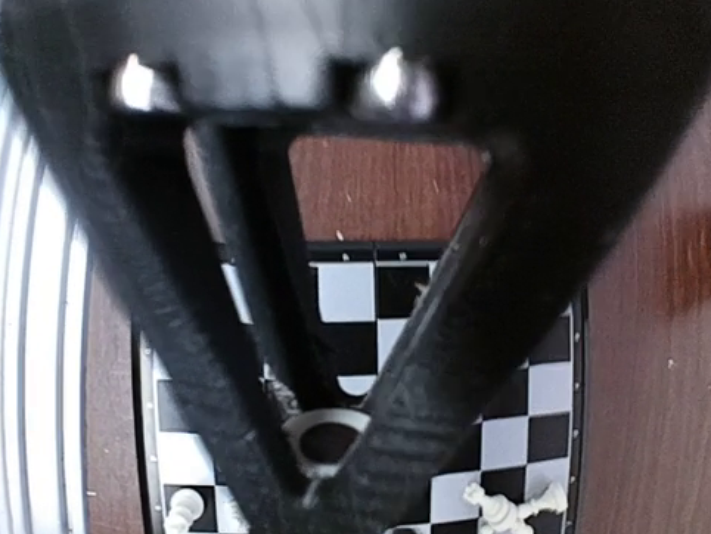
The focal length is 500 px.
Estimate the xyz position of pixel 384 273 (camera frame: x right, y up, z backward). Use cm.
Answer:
(1.6, -0.4, -28.8)

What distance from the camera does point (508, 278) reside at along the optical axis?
40 millimetres

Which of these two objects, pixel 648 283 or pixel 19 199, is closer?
pixel 19 199

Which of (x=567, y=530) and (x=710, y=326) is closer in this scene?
(x=567, y=530)

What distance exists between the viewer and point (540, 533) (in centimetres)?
28.4

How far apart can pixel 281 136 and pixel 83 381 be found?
0.850 feet

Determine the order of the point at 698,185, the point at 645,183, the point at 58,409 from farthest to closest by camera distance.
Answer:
the point at 698,185, the point at 58,409, the point at 645,183

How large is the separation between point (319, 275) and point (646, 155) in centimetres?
25.6

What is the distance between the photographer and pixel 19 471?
0.259 m

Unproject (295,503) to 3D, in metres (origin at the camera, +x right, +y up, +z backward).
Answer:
(-0.008, -0.031, -0.060)

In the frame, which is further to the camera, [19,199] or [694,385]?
[694,385]

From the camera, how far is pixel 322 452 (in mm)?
73

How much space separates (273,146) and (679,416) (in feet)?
1.260

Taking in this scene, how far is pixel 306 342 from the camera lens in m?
0.084

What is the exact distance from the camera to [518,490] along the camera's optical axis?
285mm

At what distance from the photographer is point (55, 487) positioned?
0.262 m

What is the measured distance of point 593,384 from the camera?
316 mm

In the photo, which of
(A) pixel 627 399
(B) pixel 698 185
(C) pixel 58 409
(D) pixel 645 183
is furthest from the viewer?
(B) pixel 698 185

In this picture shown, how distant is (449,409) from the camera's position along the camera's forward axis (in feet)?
0.159

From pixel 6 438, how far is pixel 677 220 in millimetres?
512

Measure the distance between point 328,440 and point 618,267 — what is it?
12.50 inches

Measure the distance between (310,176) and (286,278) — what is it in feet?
0.753

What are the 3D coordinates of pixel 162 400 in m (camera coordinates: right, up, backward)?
(-0.109, -0.076, -0.263)
